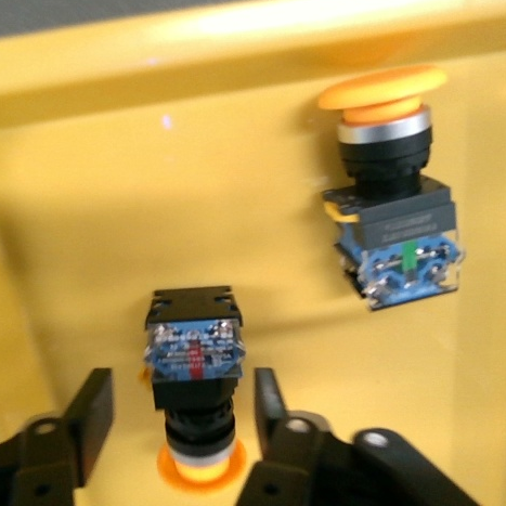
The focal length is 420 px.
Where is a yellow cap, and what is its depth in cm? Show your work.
Pixel: (383, 96)
Endpoints: (379, 73), (388, 121)
Span in the image = √((388 − 379)² + (121 − 73)²) = 49 px
Real span ≈ 1.6 cm
Distance = focal length × real span / span in the image = 420 × 1.6 / 49 = 13.7 cm
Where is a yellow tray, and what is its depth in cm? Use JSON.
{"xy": [48, 178], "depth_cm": 15.5}
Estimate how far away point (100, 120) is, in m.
0.150
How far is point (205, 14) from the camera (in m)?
0.118
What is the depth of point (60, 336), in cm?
17.7
